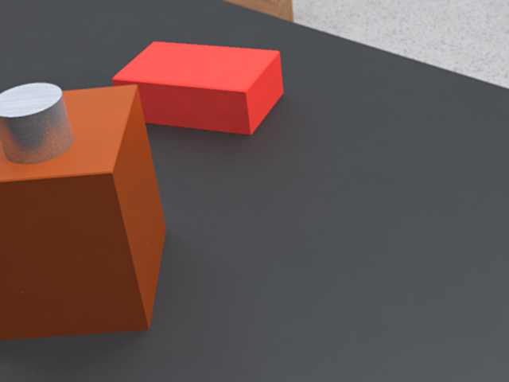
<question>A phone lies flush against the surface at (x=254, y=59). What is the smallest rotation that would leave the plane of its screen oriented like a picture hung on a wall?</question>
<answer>90 deg</answer>
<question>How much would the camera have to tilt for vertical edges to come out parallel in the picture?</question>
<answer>34 deg</answer>
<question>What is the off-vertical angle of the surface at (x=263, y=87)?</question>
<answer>0 deg</answer>
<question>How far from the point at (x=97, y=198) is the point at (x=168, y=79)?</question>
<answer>16 centimeters</answer>
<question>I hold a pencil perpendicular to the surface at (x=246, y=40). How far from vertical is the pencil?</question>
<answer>0 deg</answer>
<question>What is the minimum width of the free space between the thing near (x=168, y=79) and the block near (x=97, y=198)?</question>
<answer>8 centimeters</answer>
